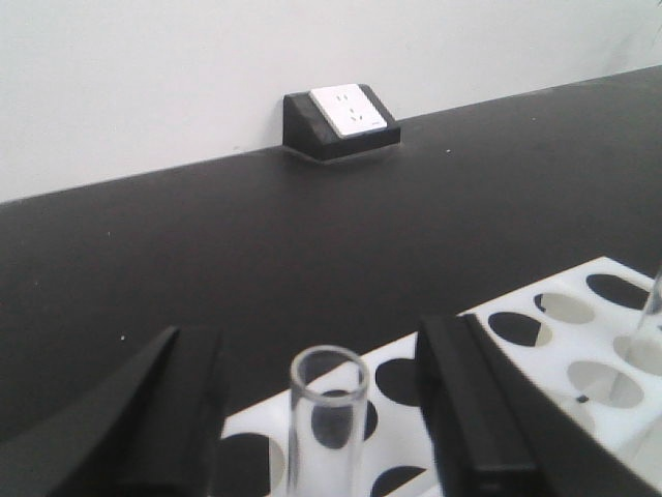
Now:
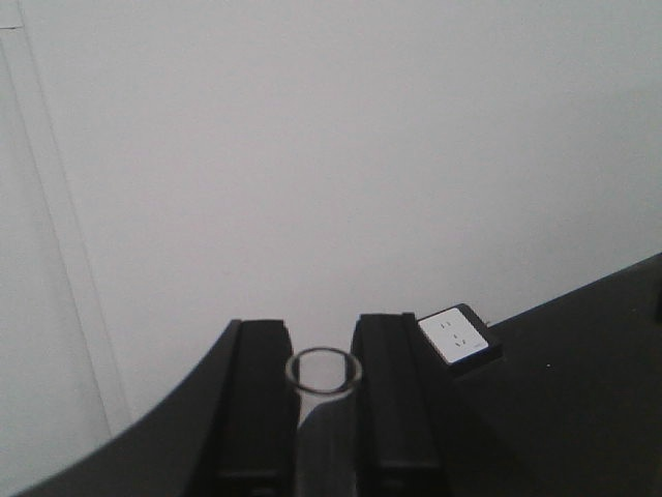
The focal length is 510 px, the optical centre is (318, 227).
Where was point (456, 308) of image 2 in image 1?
[357, 85]
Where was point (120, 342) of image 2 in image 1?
out of view
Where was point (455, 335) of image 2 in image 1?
[352, 110]
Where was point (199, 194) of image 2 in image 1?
out of view
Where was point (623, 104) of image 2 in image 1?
out of view
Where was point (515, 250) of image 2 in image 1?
[428, 35]
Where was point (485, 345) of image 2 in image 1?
[383, 124]
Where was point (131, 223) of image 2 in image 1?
out of view
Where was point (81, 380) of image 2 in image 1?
out of view
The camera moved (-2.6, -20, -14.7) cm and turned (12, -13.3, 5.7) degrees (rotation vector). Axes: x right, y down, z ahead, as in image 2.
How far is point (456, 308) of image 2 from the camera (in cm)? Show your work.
Same point in image 1: (357, 85)
Lens distortion: small
With the camera's turn undone = (357, 85) rotated by (-12, 13.3, -5.7) degrees = (468, 183)
Parallax in y = 183 - 308 = -125 px
Pixels from centre = 183 - 227 = -44 px
Depth = (focal length * move down - pixels from centre * move ahead) / parallax = (510 * (-20) - (-44) * (-14.7)) / (-125) = (-10200 - 646.8) / (-125) = -10846.8 / (-125) = 86.8 cm
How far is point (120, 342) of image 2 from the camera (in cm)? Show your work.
Same point in image 1: out of view, so can't triangulate
Depth ≈ 63.3 cm
